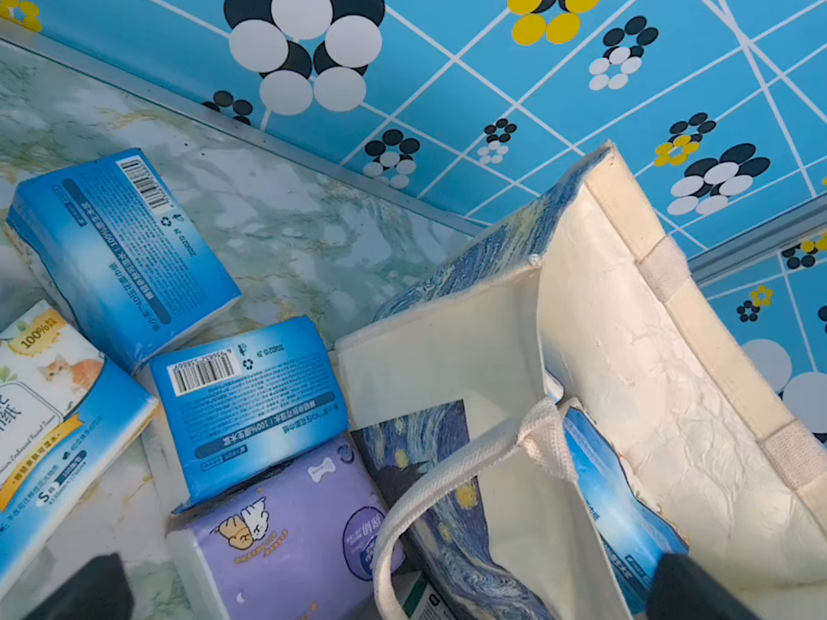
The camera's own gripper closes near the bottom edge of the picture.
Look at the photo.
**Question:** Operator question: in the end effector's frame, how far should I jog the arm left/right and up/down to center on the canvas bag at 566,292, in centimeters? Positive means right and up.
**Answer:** [+14.7, -11.5]

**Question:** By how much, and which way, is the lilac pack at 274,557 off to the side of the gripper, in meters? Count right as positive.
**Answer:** -0.068

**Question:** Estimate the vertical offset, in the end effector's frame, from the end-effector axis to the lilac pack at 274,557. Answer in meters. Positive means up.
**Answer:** -0.226

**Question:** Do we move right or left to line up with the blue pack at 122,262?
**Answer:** left

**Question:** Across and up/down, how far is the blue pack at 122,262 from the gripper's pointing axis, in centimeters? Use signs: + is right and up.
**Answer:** [-17.2, -6.9]

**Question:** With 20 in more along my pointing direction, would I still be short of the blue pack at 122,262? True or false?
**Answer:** False

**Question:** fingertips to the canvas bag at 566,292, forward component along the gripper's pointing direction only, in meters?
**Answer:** 0.312

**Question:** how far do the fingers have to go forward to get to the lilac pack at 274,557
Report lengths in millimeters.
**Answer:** 178

